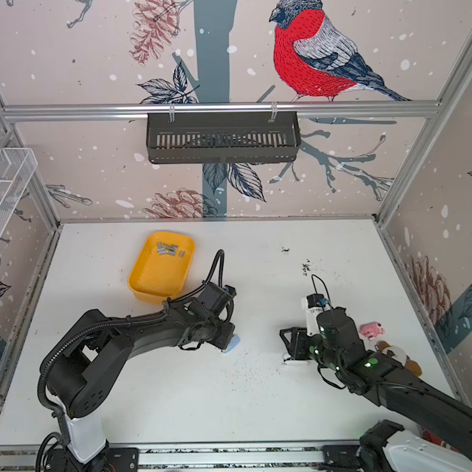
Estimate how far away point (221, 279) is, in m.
0.842
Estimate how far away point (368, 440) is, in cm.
66.8
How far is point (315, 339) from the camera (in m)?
0.745
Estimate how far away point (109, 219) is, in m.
1.276
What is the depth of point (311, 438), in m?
0.793
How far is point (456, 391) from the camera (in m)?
0.901
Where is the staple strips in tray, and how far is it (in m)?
(162, 248), 1.147 m
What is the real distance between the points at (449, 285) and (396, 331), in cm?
19.6
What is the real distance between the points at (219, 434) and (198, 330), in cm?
28.9
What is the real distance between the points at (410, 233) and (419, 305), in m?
0.228
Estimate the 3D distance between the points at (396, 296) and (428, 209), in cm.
27.2
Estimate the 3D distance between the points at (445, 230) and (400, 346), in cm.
33.6
